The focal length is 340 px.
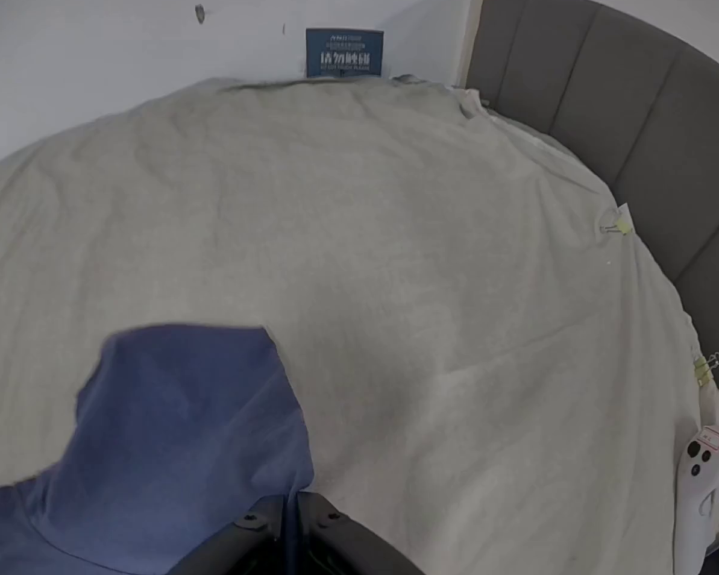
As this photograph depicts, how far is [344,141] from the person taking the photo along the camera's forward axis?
0.417 metres

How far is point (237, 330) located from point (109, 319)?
110 millimetres

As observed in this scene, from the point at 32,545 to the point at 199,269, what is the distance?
0.244 meters

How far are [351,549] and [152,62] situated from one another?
887 millimetres

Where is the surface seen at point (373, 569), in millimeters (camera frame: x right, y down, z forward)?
(6, 59, 56)

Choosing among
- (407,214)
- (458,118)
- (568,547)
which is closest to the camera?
(568,547)

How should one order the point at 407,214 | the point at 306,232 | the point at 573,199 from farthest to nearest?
the point at 573,199
the point at 407,214
the point at 306,232

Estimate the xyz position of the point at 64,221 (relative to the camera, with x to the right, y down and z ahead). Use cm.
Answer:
(-33.0, -9.5, 29.3)

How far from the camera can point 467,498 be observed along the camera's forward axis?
0.172 metres

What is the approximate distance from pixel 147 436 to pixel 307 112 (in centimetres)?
49.2

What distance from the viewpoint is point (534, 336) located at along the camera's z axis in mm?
247

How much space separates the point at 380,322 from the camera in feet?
0.789

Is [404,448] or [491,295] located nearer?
[404,448]

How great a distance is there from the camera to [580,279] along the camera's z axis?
11.67 inches

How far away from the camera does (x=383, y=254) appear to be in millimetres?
284

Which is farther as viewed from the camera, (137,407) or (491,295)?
(491,295)

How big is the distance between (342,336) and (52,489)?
0.219 meters

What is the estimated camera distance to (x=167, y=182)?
1.113ft

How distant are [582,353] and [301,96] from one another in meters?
0.567

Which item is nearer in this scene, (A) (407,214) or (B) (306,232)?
(B) (306,232)

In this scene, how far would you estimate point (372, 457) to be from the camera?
0.182 m

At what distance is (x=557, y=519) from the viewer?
165 millimetres

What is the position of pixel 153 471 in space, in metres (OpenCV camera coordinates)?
(-0.113, 0.100, 0.147)
